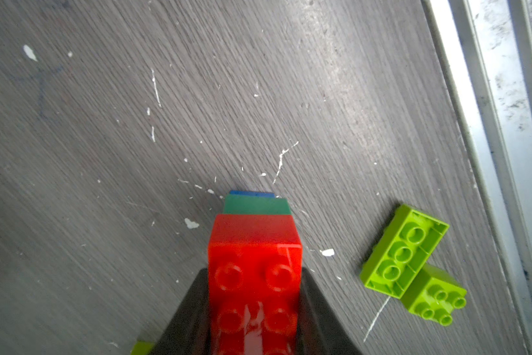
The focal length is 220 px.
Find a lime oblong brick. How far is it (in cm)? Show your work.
Pixel: (413, 235)
Opposite edges: (379, 291), (425, 214)
Apparent span = √((425 − 379)² + (291 − 214)²) = 90 px
Real span ≈ 6.3 cm
Depth = focal length × real span ÷ apparent span = 220 × 6.3 ÷ 90 = 15.4 cm
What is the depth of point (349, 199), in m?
0.157
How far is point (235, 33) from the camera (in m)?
0.128
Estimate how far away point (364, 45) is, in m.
0.132
